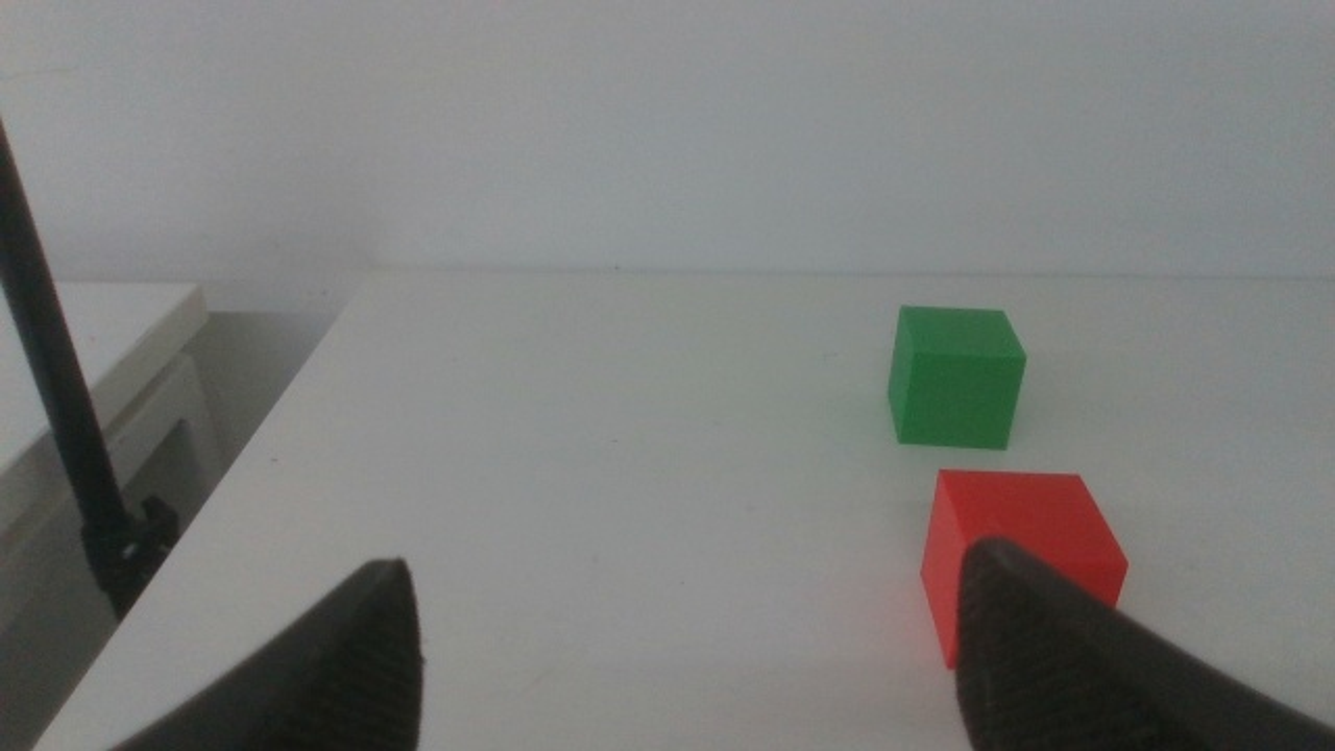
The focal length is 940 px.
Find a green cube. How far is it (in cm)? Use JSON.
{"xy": [958, 376], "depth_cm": 44.3}
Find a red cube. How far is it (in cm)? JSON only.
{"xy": [1031, 507], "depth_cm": 32.4}
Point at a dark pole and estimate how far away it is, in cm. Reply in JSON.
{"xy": [61, 376], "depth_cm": 42.5}
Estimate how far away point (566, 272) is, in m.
0.653
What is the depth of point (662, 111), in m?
0.591
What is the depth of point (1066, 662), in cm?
8.9
